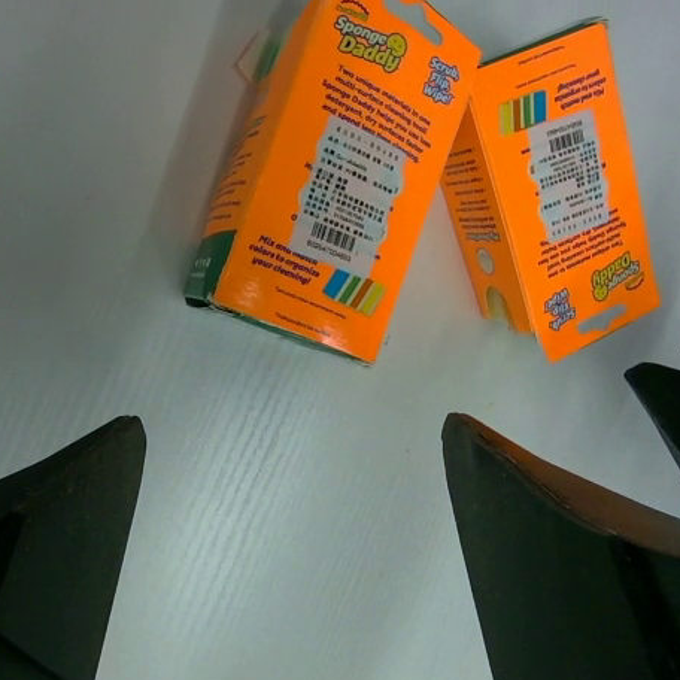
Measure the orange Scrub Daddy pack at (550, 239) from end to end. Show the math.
Physical size ~ 13.0 cm
Edge pixels: (514, 53), (572, 350)
Apparent size = sqrt((572 - 514)**2 + (350 - 53)**2) = 303 px
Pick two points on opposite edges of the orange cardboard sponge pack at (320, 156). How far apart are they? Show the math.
Physical size ~ 7.6 cm
Edge pixels: (243, 129), (432, 195)
Apparent size = sqrt((432 - 243)**2 + (195 - 129)**2) = 200 px
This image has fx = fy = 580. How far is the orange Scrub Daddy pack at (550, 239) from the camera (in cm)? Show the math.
Distance = focal length * physical size / apparent size = 580 * 13.0 / 303 = 24.9 cm
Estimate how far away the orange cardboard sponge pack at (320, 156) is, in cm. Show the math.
Distance = focal length * physical size / apparent size = 580 * 7.6 / 200 = 22.0 cm
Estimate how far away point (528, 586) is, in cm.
9.5
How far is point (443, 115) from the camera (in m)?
0.222
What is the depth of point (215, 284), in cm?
19.9
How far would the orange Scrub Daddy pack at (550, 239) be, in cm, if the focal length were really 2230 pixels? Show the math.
Distance = focal length * physical size / apparent size = 2230 * 13.0 / 303 = 95.7 cm
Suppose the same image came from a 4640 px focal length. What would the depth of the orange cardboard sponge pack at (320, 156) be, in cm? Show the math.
Distance = focal length * physical size / apparent size = 4640 * 7.6 / 200 = 176.3 cm
